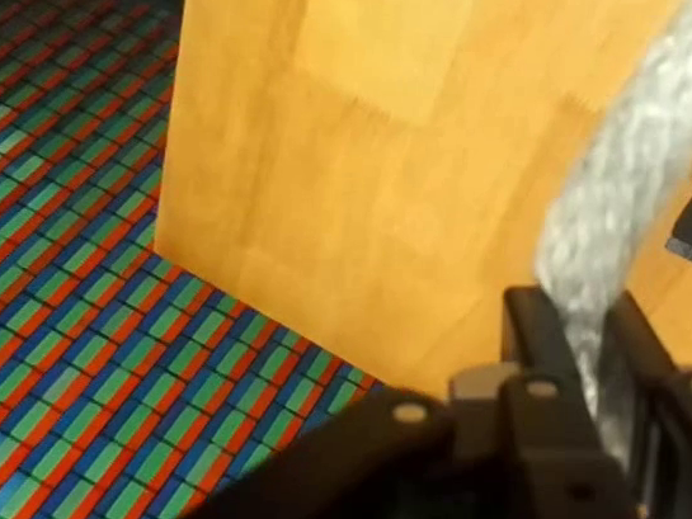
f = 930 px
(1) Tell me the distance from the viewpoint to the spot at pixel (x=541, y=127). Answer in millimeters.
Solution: It's about 443 millimeters away.
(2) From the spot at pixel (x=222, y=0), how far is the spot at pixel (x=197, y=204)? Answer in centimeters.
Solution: roughly 16 centimeters
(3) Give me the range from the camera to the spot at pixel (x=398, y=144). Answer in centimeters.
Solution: Close to 49 centimeters.
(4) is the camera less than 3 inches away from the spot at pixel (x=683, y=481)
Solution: No.
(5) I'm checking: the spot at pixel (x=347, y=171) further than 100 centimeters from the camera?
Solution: No.
